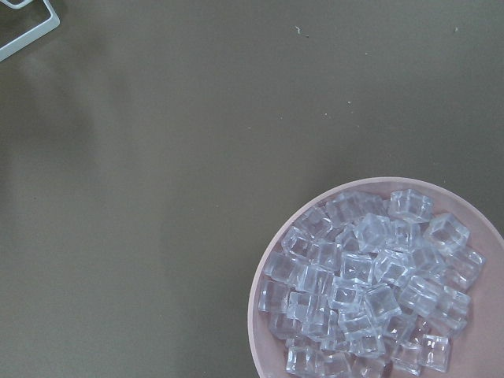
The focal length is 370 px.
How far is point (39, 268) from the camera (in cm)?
34.5
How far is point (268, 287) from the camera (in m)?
0.29
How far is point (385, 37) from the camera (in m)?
0.35
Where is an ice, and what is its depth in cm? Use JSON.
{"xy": [412, 206], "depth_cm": 27.8}
